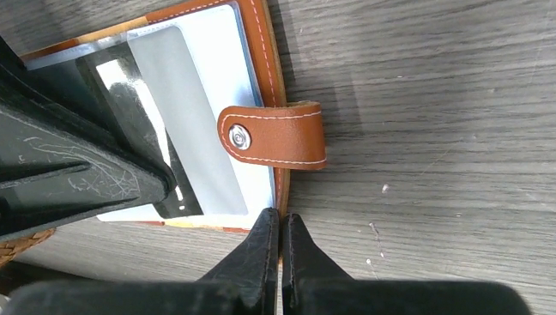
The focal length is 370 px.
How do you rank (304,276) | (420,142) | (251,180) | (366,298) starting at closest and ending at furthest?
(366,298) → (304,276) → (420,142) → (251,180)

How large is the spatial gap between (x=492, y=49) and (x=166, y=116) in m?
0.121

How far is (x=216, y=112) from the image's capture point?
14.5 cm

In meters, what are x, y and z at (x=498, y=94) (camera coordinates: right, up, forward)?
(0.063, 0.018, 0.105)

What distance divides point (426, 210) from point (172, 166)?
0.110 metres

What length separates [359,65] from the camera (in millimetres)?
121

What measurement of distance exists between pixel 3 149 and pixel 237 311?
162 mm

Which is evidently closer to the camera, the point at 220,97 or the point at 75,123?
the point at 220,97

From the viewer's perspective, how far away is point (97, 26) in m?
0.173

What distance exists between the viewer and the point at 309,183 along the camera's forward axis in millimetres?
153

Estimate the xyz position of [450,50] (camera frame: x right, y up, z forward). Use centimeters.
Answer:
(5.0, 3.1, 10.6)

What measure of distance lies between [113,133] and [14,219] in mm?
58

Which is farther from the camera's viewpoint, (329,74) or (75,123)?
(75,123)

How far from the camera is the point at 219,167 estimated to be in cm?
15.8

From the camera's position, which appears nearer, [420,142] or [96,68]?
[420,142]

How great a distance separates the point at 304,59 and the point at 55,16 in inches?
5.21

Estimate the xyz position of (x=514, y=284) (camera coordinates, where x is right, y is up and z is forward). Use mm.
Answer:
(85, -45, 127)

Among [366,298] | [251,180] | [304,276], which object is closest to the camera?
[366,298]

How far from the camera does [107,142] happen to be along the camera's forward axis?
0.165 metres

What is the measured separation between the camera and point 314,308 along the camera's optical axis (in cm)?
3.3

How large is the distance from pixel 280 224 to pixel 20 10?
17.7 cm

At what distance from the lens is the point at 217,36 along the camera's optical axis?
0.130 metres

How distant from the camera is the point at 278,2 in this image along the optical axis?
12.6cm
